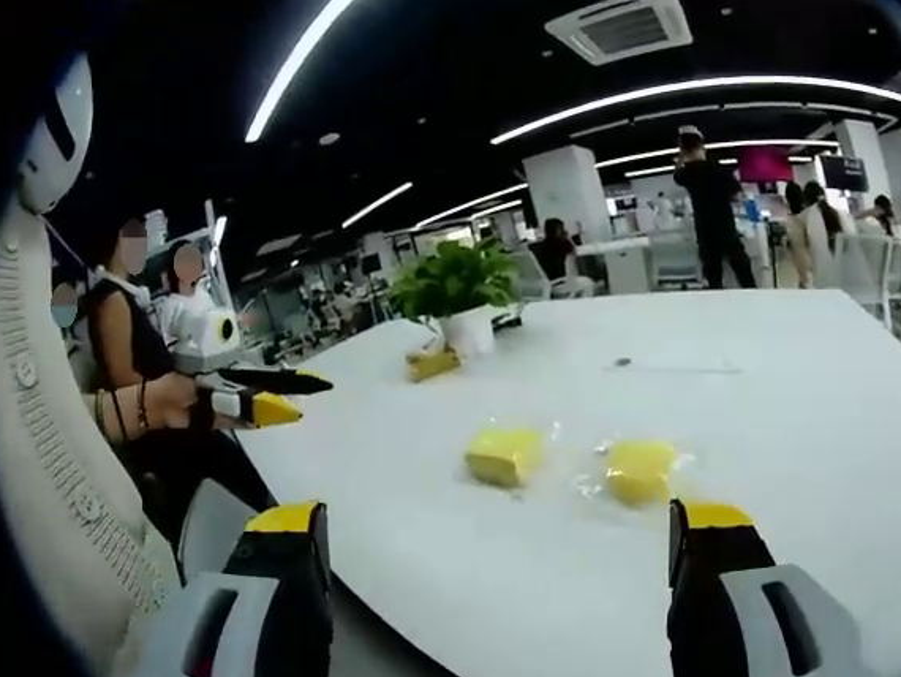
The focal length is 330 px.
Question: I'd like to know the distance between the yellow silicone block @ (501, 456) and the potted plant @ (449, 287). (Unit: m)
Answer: ~0.515 m

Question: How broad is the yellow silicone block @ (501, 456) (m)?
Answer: ~0.097 m

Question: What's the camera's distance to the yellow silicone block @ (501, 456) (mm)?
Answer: ~402 mm

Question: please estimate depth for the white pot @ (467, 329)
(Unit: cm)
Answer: ~89.9 cm

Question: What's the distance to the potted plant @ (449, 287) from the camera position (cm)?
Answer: ~80.3 cm

